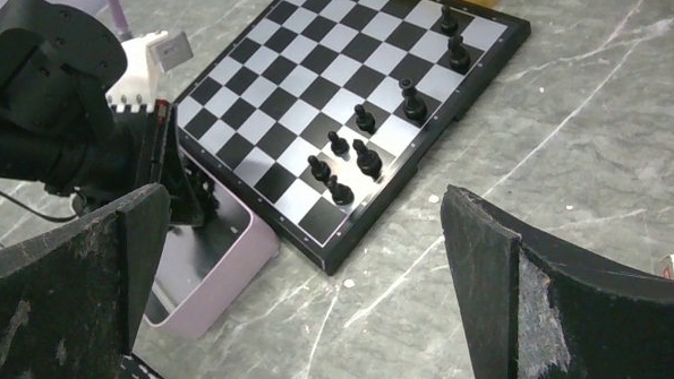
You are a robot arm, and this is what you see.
Given the gripper's current pointing direction, how far ahead of the fingertips is the board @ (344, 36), in millimeters? A rough figure will do.
=> 326 millimeters
which way to nudge the arm for the board, left or right
=> right
